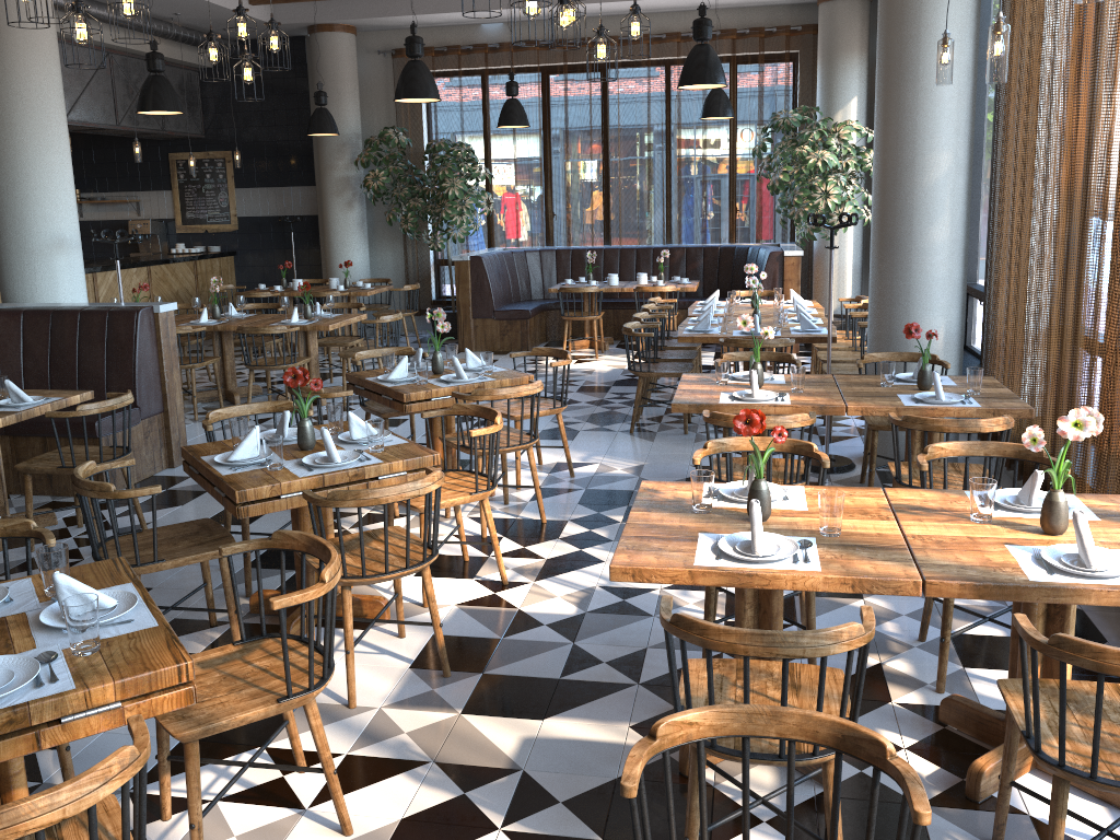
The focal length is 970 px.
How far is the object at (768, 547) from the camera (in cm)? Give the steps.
Opposite edges: (696, 547), (817, 551)
Actual size ≈ 35.3 cm
Apparent size = √((817 − 696)² + (551 − 547)²) = 121 px
Depth = focal length × actual size / apparent size = 970 × 35.3 / 121 = 283.0 cm
